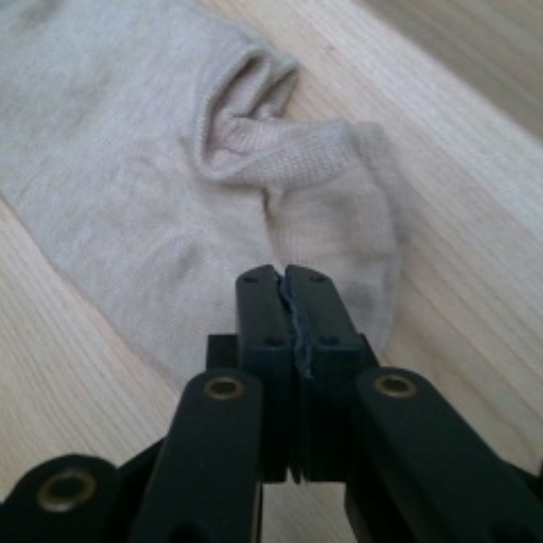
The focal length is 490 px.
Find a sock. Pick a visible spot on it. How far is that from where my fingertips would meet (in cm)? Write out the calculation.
Where the fingertips would meet: at (277, 309), depth ~ 11.2 cm
Sock: at (134, 170), depth ~ 14.8 cm
Forward = object depth - fingertip depth = 14.8 - 11.2 = 3.6 cm
Right of the fingertips ~ -4.0 cm
Down from the fingertips ~ -3.9 cm
Distance = sqrt(forward**2 + right**2 + down**2) = sqrt(3.6**2 + (-4.0)**2 + (-3.9)**2) = 6.6 cm
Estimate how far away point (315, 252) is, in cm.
12.6
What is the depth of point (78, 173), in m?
0.152
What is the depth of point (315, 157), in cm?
13.0
